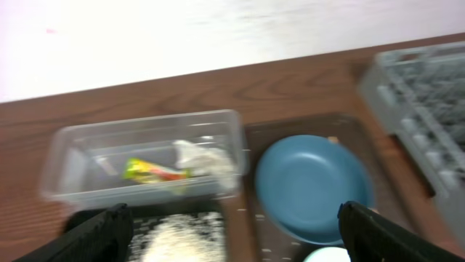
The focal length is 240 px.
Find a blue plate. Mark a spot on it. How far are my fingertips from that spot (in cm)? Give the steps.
Where the fingertips would meet: pixel (231, 215), depth: about 9.5 cm
Blue plate: pixel (312, 177), depth: about 47.3 cm
Ahead = object depth - fingertip depth = 47.3 - 9.5 = 37.8 cm
Right of the fingertips: about 15.9 cm
Down from the fingertips: about 5.8 cm
Distance = sqrt(ahead^2 + right^2 + down^2) = sqrt(37.8^2 + 15.9^2 + 5.8^2) = 41.4 cm
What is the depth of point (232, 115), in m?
0.431
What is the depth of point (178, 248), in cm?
40.1
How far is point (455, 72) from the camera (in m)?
0.584
